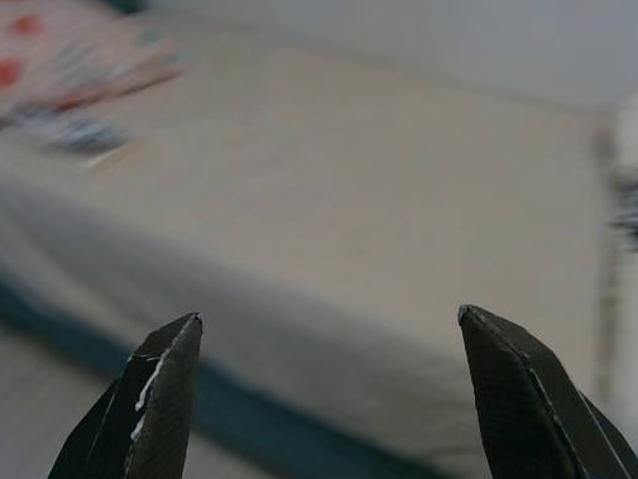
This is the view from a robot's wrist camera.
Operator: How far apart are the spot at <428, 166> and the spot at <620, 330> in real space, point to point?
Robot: 37.1 cm.
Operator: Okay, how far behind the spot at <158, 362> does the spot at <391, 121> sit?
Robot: 85.1 cm.
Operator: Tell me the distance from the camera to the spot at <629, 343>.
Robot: 55.1 cm.
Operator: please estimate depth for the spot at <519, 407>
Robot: 8.6 cm.
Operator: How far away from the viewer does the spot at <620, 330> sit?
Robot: 57.1 cm.
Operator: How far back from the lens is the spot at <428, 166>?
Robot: 83.4 cm.
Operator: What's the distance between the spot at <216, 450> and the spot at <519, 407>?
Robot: 91.3 cm.
